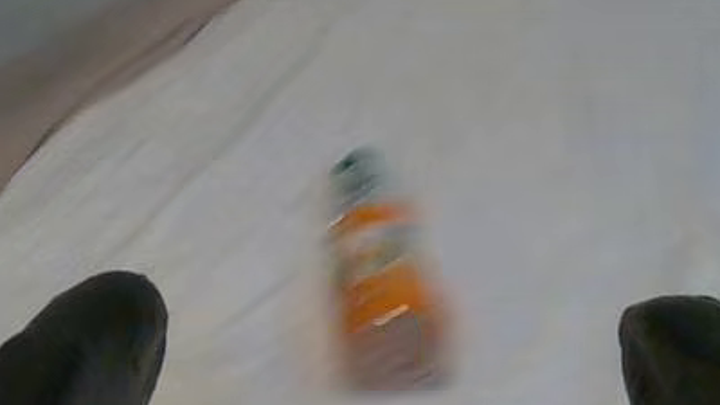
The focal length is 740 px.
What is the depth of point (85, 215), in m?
0.524
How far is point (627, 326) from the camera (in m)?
0.103
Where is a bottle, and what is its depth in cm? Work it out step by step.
Position in the image: (380, 279)
Endpoints: (331, 274), (422, 265)
Span in pixels = √((422 − 331)² + (274 − 265)²) = 91 px
Actual span ≈ 4.9 cm
Distance from the camera = focal length × actual span ÷ span in pixels = 740 × 4.9 ÷ 91 = 39.8 cm
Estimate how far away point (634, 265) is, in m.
0.441
